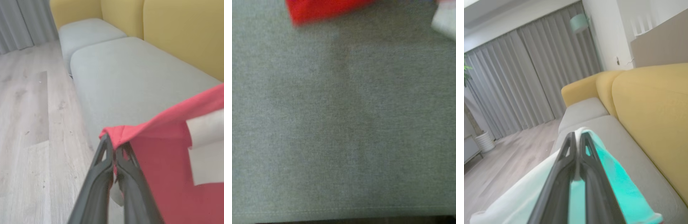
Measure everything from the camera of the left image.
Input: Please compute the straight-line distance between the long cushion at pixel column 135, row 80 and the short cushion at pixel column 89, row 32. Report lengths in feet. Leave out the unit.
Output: 3.6
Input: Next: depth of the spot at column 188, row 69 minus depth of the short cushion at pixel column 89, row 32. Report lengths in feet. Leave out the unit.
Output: -2.8
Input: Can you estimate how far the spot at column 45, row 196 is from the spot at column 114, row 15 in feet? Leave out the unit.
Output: 5.9
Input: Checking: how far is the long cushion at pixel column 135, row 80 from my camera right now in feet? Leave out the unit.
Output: 2.5
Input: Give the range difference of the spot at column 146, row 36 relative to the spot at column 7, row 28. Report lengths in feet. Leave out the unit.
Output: -5.2
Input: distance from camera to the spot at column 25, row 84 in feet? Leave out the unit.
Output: 6.1
